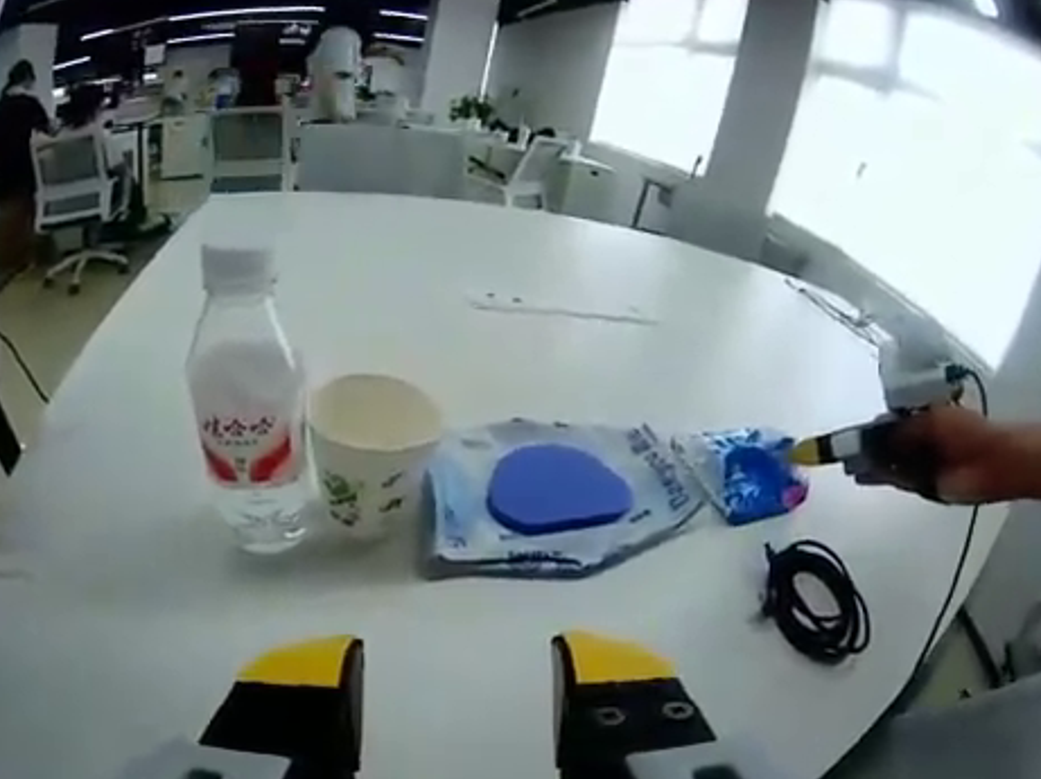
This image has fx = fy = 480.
As for the blue wipes pack seen at column 748, row 473 and the white round table seen at column 468, row 617, the farther away is the blue wipes pack.
As for the paper cup seen at column 373, row 450 and the blue disc seen at column 554, row 497, the farther away is the blue disc.
The straight-line distance between the white round table seen at column 468, row 617 and the paper cup seen at column 373, row 450 is 10.8cm.
The physical width of the paper cup seen at column 373, row 450 comes out to 6.0cm.
The longest side of the paper cup seen at column 373, row 450 is approximately 9.1cm.
